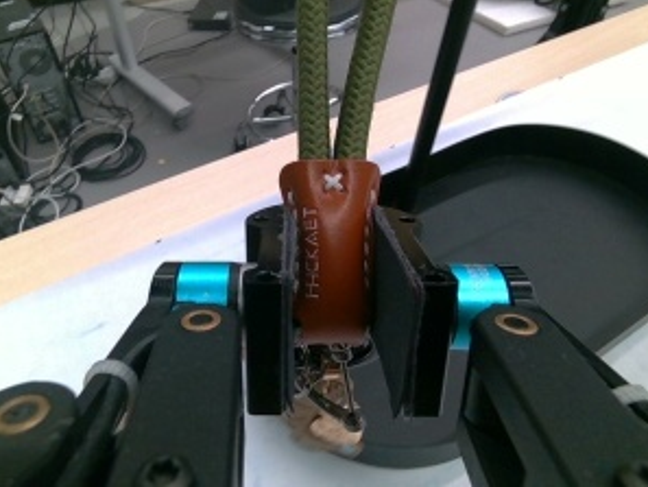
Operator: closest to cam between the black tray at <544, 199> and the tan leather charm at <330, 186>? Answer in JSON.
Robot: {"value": "tan leather charm"}
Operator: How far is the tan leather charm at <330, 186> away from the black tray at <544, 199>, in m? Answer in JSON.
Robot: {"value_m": 0.309}
